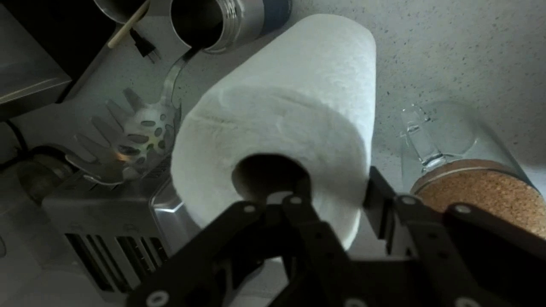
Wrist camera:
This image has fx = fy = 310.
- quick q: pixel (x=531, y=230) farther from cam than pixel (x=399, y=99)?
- Nope
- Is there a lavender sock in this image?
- Nope
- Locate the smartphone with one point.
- The camera can't see the smartphone from here.
